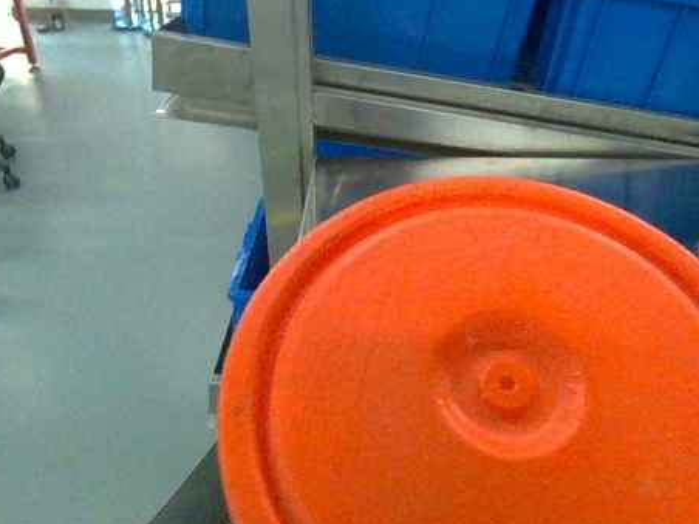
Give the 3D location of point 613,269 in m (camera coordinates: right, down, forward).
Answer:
(0.029, 0.001, 0.067)

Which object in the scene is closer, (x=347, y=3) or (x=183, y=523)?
(x=183, y=523)

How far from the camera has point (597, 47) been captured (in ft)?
2.507

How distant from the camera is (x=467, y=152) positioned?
0.784 meters

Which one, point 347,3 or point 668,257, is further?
point 347,3

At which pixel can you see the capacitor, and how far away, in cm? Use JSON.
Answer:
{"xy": [518, 402], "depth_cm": 6.7}

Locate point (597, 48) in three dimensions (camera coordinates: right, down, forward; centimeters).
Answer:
(31.5, -27.3, 76.5)

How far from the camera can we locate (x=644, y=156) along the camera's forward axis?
0.778m

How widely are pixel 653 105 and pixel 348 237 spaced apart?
86.2 cm

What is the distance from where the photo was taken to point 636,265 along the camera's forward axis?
0.219 feet

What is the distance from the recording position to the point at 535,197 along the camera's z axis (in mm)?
69

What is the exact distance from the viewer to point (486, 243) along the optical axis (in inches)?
2.70

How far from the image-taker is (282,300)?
0.227ft

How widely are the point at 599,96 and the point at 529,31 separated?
0.148 m

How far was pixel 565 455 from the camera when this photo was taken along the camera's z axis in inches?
2.59

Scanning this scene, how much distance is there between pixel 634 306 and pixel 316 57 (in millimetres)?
761

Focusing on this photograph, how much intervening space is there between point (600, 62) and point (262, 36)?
429 mm
